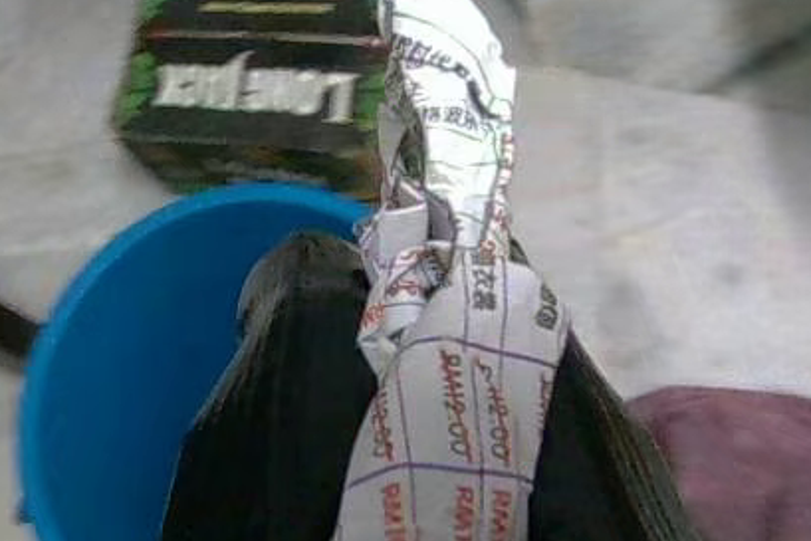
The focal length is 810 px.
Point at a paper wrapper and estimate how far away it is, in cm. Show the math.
Location: (464, 331)
Opposite edges: (361, 326), (562, 348)
Size in pixels = sqrt((562 - 361)**2 + (348 - 326)**2) = 202 px
Physical size ~ 1.6 cm
Distance from the camera = focal length * physical size / size in pixels = 810 * 1.6 / 202 = 6.4 cm
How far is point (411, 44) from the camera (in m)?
0.082
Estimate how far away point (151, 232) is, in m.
0.502
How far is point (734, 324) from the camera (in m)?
0.650
